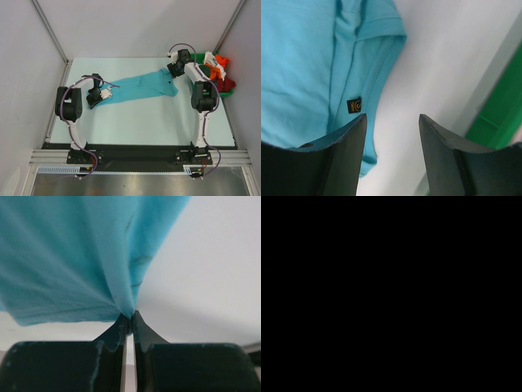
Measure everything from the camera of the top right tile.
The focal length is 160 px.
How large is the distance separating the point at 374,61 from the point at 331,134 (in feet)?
0.39

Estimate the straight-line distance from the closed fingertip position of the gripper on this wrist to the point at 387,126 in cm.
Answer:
7.1

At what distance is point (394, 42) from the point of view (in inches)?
7.10

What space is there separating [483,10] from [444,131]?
0.604 feet

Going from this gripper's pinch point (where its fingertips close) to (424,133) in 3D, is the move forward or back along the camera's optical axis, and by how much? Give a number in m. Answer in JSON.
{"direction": "back", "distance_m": 0.026}

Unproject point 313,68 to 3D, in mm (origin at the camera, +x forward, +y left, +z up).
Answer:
(165, 89, 31)

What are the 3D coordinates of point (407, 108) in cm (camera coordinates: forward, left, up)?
(21.4, -1.6, -1.5)

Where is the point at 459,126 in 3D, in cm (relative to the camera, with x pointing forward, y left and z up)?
(23.5, -9.5, -4.3)

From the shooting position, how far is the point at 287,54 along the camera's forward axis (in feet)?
0.51

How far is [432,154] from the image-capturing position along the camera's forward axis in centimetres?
9.9

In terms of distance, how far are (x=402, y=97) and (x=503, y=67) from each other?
0.480 ft

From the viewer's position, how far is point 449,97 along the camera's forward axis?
0.22 metres

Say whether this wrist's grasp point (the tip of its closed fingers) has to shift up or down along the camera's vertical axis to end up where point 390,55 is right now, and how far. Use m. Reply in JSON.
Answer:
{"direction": "up", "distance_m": 0.066}

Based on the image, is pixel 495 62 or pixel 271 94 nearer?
pixel 271 94

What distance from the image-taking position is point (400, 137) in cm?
22.7

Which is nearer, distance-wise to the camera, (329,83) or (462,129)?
(329,83)

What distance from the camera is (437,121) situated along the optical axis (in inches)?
3.83

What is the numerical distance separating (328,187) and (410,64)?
0.522ft

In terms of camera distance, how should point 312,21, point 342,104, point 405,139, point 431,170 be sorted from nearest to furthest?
1. point 431,170
2. point 312,21
3. point 342,104
4. point 405,139

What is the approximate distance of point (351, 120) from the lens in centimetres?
10.1

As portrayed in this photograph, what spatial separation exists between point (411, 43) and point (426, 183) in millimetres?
226

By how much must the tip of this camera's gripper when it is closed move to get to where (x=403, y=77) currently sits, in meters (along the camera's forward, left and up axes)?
(0.049, -0.010, 0.042)

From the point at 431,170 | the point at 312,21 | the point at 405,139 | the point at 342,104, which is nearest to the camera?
the point at 431,170

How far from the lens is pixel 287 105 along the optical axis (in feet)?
0.57

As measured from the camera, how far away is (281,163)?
1.56 inches

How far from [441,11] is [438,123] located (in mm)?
148

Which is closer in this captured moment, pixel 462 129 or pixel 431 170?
pixel 431 170
